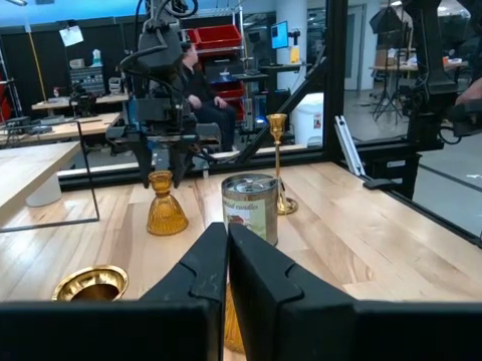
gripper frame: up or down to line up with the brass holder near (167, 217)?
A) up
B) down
B)
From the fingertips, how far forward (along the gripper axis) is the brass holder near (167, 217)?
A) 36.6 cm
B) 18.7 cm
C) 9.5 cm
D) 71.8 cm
A)
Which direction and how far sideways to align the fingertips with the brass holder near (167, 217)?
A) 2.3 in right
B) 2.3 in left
B)
